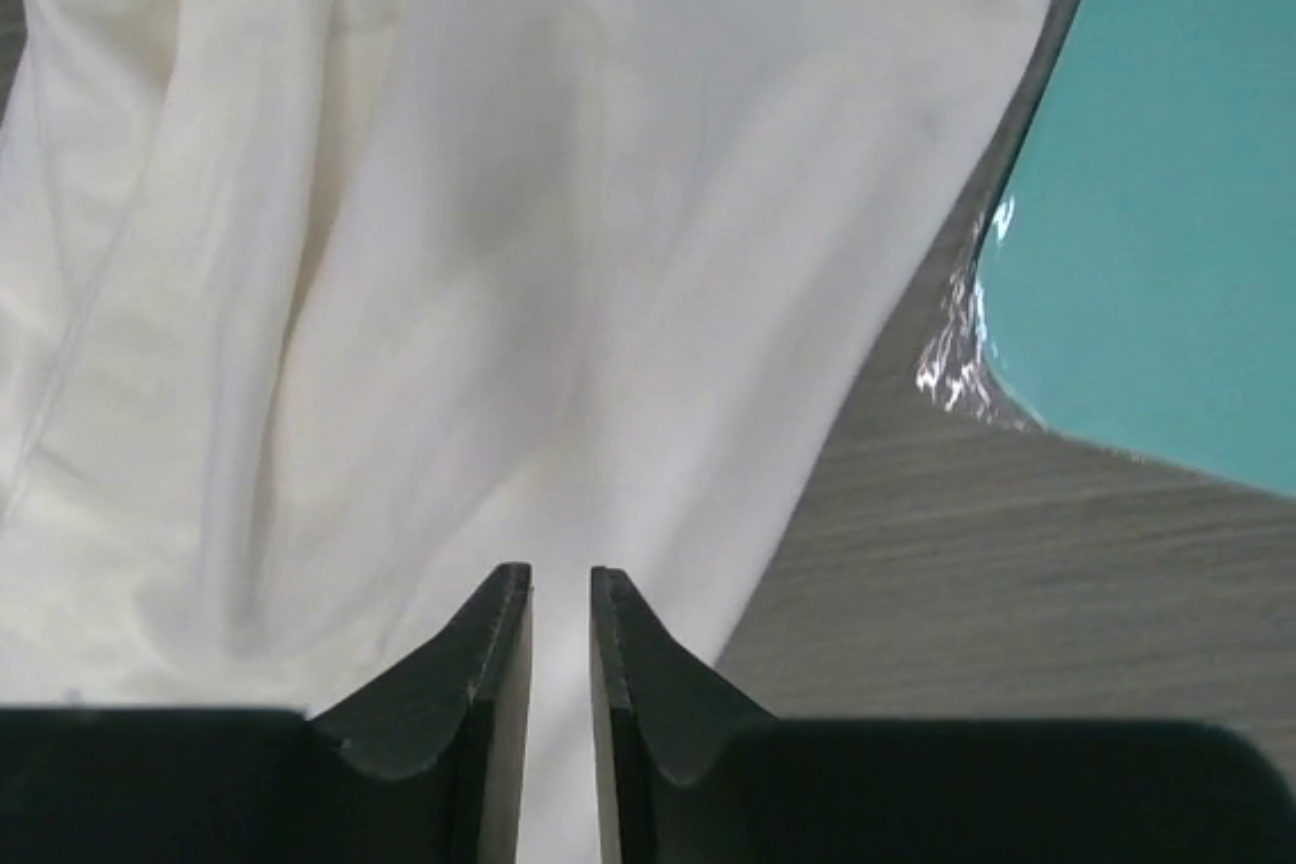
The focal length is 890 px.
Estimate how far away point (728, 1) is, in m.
0.180
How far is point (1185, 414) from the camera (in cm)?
19.2
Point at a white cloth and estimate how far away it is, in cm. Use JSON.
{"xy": [394, 267], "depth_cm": 20.4}
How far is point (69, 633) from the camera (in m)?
0.225
